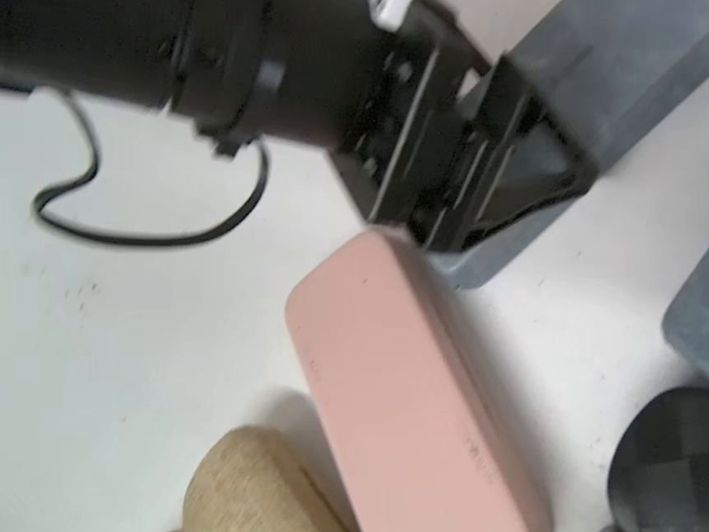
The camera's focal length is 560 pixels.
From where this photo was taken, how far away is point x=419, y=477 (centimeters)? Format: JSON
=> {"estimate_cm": 23.4}
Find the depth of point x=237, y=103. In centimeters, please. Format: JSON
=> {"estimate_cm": 18.9}
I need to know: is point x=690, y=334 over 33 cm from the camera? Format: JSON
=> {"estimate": false}
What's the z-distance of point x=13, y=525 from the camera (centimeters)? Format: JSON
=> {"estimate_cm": 42.4}
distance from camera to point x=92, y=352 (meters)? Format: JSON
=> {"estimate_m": 0.424}
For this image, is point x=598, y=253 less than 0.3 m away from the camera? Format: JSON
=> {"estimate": true}
